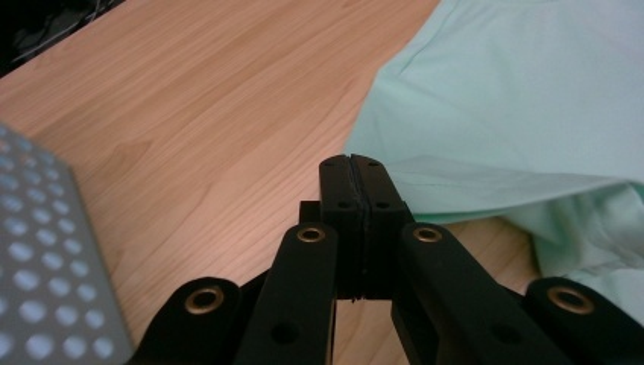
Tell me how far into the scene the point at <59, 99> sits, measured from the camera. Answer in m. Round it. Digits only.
0.27

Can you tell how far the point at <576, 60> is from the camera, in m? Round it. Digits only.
0.19

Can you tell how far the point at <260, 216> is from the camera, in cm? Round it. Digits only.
19

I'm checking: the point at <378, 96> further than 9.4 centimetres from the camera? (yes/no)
yes

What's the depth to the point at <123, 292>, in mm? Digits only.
181

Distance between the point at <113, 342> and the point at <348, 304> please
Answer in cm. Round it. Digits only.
11

